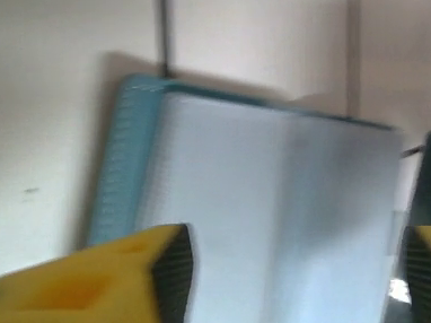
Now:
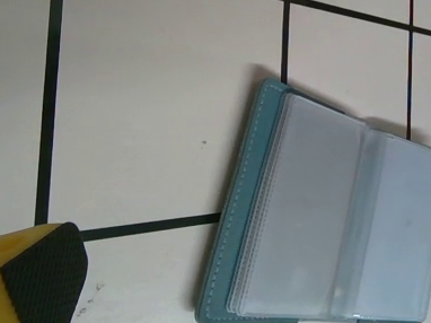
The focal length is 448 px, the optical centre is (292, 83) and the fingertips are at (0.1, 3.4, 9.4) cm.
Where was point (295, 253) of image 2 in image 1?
[203, 309]
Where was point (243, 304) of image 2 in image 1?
out of view
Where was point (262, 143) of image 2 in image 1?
[132, 176]
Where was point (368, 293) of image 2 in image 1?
[309, 319]
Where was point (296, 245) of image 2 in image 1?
[203, 300]
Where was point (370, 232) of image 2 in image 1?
[306, 247]
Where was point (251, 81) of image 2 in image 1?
[104, 81]
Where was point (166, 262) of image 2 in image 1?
out of view
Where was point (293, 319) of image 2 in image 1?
out of view
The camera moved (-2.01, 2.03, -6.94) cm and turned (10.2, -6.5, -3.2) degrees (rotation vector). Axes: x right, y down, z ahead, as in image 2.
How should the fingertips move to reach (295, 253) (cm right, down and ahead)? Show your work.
Same point in image 1: (203, 309)
Lens distortion: small
Corrected for the turn = (203, 309) rotated by (-10.2, 6.5, 3.2) degrees = (232, 410)
Shift in y = 410 - 253 = 157 px
Pixels from centre = 410 - 83 = 327 px
Depth = (focal length * move down - pixels from centre * move ahead) / shift = (448 * 2.03 - 327 * (-6.94)) / 157 = (909.44 - (-2269.38)) / 157 = 3178.82 / 157 = 20.2 cm
Right of the camera = (x - centre x) * depth / focal length = (295 - 292) * 20.2 / 448 = 0.1 cm
Down from the camera = (y - centre y) * depth / focal length = (253 - 83) * 20.2 / 448 = 7.7 cm
From the fingertips = (right, down, depth) - fingertips = (0.1, 7.7, 20.2) - (0.1, 3.4, 9.4) = (0.0, 4.3, 10.8) cm
Is that point where the fingertips would close? no
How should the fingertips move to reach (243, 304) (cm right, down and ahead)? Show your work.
Same point in image 1: out of view, so can't triangulate
Depth ~ 18.0 cm
Right of the camera = (x - centre x) * depth / focal length = (243 - 292) * 18.0 / 448 = -2.0 cm
Down from the camera = (y - centre y) * depth / focal length = (304 - 83) * 18.0 / 448 = 8.9 cm
From the fingertips = (right, down, depth) - fingertips = (-2.0, 8.9, 18.0) - (0.1, 3.4, 9.4) = (-2.1, 5.5, 8.6) cm
Is that point where the fingertips would close? no
